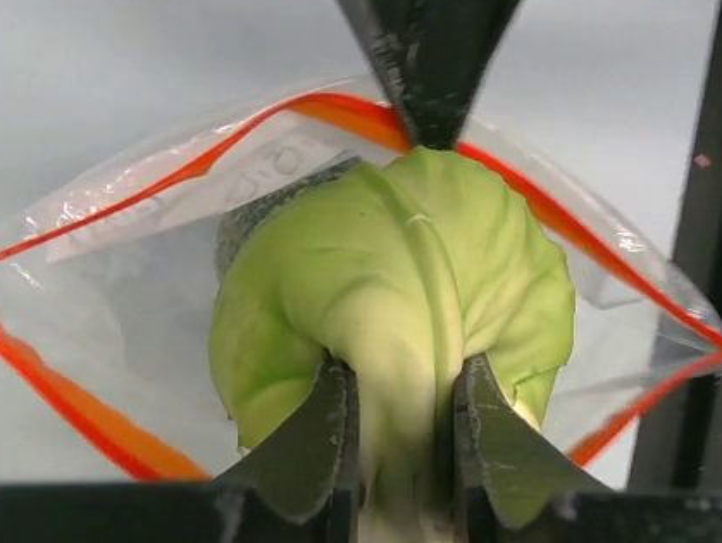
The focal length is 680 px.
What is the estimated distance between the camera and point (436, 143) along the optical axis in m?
0.184

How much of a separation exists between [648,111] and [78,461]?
1.273 ft

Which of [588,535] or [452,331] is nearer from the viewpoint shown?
[588,535]

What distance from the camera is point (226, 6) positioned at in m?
0.406

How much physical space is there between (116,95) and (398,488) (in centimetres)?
34.4

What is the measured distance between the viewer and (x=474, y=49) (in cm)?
17.2

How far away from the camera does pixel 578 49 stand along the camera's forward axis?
40.1 cm

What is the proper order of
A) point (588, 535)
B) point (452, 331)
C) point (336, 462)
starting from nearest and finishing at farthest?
point (588, 535), point (336, 462), point (452, 331)

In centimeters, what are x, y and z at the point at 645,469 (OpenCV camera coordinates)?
(16.8, 11.7, 38.6)

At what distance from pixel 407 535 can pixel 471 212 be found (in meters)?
0.066

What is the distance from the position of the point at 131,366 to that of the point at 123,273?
53 mm

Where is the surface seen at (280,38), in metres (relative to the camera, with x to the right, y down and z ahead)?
(-0.047, -0.138, 0.404)

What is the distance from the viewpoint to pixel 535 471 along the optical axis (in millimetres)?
80

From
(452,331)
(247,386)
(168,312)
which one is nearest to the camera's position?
(452,331)

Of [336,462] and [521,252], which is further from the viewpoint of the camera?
[521,252]

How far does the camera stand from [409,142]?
0.186 metres

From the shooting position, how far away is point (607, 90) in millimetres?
399

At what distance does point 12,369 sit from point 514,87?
0.330 meters

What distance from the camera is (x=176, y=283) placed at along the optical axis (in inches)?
15.40

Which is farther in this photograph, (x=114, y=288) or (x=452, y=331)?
(x=114, y=288)

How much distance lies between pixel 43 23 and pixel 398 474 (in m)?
0.383

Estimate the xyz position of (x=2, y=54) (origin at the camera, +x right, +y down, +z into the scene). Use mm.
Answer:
(-203, -124, 403)

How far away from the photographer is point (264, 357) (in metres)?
0.147
